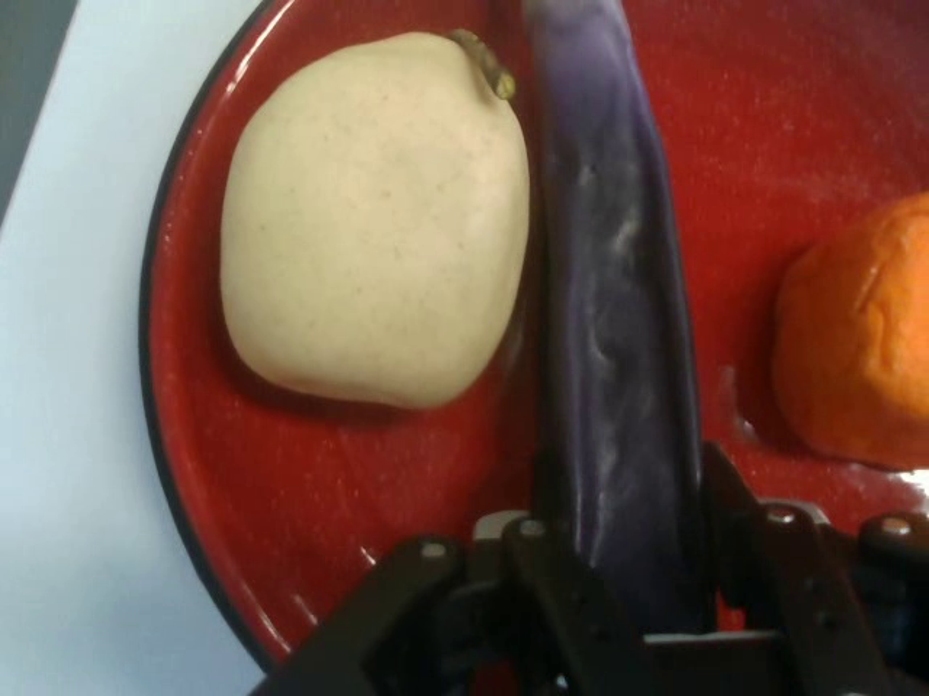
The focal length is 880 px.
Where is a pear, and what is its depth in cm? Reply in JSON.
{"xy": [376, 218], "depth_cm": 17.3}
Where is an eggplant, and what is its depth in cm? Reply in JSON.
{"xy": [617, 318], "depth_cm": 17.3}
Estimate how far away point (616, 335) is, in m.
0.171
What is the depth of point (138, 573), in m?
0.220
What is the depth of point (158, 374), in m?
0.198
